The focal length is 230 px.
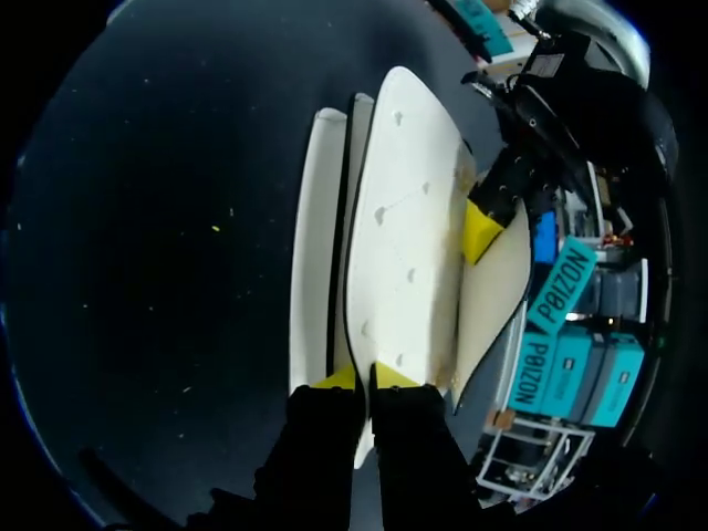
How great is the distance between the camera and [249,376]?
9.8 centimetres

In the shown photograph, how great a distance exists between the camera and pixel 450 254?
0.498 feet

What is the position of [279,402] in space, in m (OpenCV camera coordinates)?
(-0.048, 0.070, 0.109)

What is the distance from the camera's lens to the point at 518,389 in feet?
2.43

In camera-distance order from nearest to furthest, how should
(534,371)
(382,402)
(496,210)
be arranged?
(382,402), (496,210), (534,371)

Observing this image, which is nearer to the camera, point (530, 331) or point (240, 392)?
point (240, 392)

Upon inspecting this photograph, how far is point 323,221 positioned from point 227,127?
7.5 centimetres

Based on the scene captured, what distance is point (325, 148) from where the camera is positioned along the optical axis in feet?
0.41

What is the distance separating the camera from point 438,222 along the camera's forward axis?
135mm

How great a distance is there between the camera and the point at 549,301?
65.1 centimetres

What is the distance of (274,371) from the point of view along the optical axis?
0.11m

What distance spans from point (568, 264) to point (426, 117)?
823mm

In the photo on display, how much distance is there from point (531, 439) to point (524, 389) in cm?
189.1

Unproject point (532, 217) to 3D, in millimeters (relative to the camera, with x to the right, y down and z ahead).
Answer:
(112, -39, 125)

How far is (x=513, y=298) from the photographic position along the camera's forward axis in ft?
0.34

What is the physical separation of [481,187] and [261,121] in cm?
13.2

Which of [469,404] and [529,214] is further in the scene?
[469,404]

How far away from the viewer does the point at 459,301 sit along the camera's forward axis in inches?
6.71

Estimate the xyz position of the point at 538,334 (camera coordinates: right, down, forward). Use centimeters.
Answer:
(65.6, 22.7, 70.0)

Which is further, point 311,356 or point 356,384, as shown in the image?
point 311,356

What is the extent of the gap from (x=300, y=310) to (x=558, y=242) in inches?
38.22

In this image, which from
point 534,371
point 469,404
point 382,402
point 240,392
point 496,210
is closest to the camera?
point 382,402

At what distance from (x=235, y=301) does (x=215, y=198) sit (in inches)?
1.88
